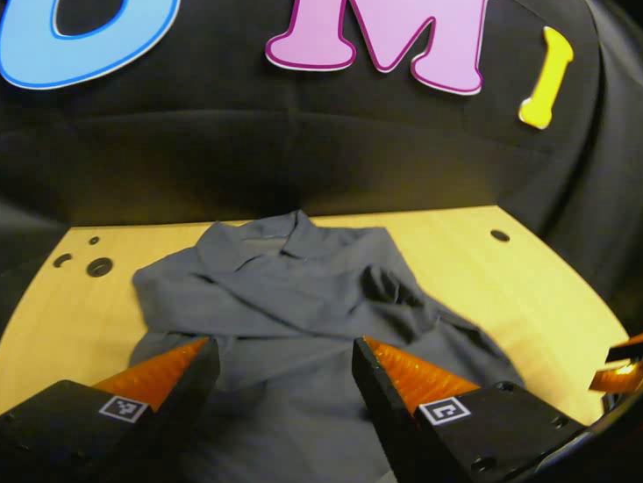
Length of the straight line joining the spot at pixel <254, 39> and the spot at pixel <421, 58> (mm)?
roughly 230mm
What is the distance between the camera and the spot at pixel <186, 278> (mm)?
roughly 300mm
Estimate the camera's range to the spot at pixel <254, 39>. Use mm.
roughly 245mm
